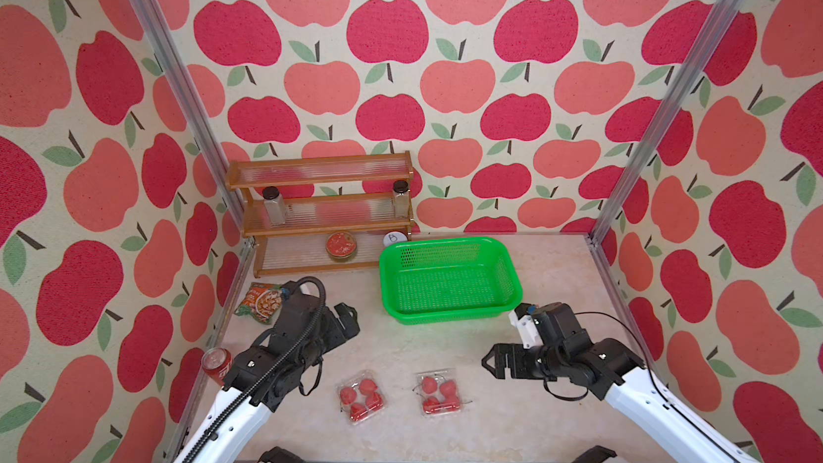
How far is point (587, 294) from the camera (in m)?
1.084
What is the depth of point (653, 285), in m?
0.991
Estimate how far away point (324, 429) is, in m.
0.841
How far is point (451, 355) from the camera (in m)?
0.957
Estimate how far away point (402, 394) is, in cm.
88.9
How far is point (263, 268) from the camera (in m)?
1.148
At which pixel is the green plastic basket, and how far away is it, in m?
(424, 282), 1.110 m
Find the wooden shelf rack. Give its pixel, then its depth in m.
(307, 215), 1.168 m
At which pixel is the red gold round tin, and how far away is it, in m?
(341, 245), 1.148 m
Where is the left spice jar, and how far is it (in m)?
(274, 204), 0.989 m
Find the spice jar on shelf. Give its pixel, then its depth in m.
(401, 201), 1.018 m
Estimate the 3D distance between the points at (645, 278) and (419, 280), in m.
0.623
